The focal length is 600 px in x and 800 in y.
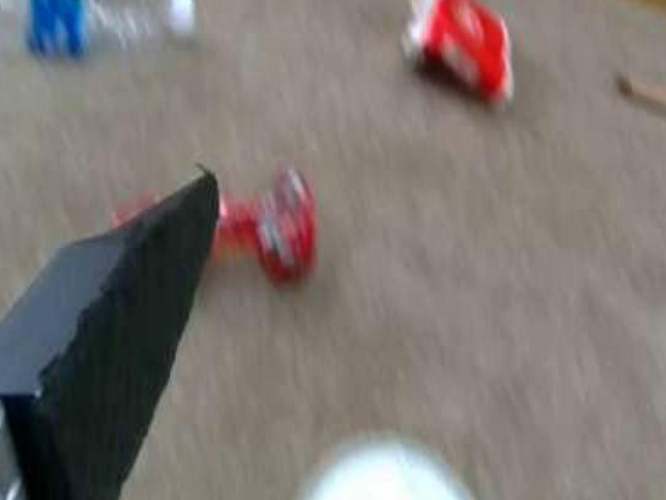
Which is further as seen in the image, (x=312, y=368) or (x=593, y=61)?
(x=593, y=61)

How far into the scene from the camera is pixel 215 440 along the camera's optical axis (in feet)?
1.070

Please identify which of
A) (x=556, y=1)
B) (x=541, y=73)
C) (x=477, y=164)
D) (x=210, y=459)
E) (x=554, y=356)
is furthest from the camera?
(x=556, y=1)

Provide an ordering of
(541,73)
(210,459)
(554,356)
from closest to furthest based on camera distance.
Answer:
1. (210,459)
2. (554,356)
3. (541,73)

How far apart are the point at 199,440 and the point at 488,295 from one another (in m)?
0.202

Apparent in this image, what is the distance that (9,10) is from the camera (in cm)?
57.0

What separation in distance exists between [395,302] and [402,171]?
0.116m

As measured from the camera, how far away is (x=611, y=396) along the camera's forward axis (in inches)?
14.22

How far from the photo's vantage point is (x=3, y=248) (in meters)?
0.395

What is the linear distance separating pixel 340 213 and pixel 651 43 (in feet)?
1.671

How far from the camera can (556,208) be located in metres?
0.473

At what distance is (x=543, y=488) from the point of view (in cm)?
32.1

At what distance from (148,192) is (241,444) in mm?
176

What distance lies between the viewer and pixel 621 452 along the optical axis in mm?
337

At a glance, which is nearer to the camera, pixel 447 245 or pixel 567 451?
pixel 567 451

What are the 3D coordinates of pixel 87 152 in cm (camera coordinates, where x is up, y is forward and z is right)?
(5.5, 46.0, -17.9)

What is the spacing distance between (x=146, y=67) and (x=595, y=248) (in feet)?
1.315

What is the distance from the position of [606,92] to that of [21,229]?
0.547 metres

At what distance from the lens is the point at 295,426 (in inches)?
13.19

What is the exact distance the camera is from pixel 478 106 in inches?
21.92

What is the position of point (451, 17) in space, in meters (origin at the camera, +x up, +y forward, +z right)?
(0.167, 0.548, 0.114)

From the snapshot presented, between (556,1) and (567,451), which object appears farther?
(556,1)

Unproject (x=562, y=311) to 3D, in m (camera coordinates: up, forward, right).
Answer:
(-0.033, 0.403, 0.163)
